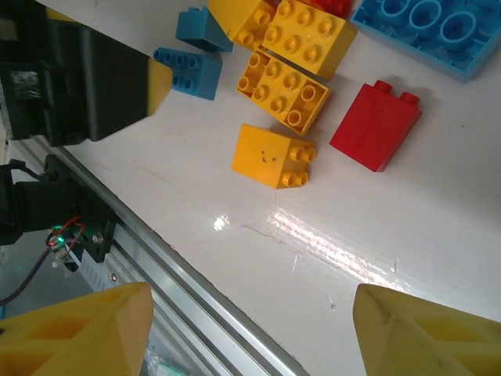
> If the arm must grab whichever item is horizontally nearer the right edge of the image, which does it take, the small yellow brick @ [270, 157] or the red brick @ [376, 125]?
the red brick
> In standard image pixel coordinates, would the check x(the red brick @ [376, 125]) > x(the small yellow brick @ [270, 157]) pass?
yes
